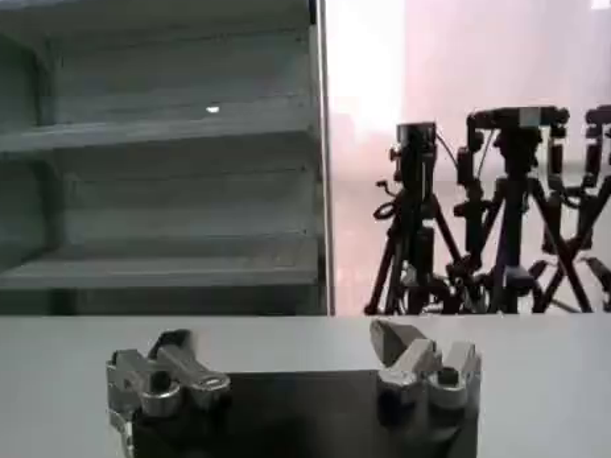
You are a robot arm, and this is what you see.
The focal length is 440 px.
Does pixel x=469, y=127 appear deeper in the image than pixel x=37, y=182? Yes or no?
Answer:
no
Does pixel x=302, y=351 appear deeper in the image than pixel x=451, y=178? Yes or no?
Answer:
no
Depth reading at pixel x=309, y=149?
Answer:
That's 1.36 metres.
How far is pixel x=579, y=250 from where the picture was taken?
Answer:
About 1.26 metres from the camera.
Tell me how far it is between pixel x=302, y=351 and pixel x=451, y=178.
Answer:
Approximately 1.18 metres.
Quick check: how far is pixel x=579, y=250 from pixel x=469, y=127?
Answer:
Around 0.51 metres.
